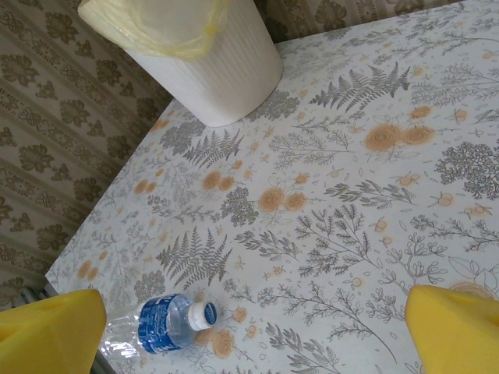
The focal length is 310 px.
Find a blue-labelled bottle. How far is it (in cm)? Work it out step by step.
Position in the image: (161, 325)
Opposite edges: (151, 299), (163, 352)
Size in the image = √((163 - 151)² + (352 - 299)²) = 54 px
Real size ≈ 6.3 cm
Depth = focal length · real size / size in the image = 310 · 6.3 / 54 = 36.2 cm
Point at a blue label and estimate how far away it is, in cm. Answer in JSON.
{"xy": [154, 340], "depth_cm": 34.3}
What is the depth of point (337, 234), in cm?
35.7
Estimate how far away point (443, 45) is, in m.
0.431
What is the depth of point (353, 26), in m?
0.578
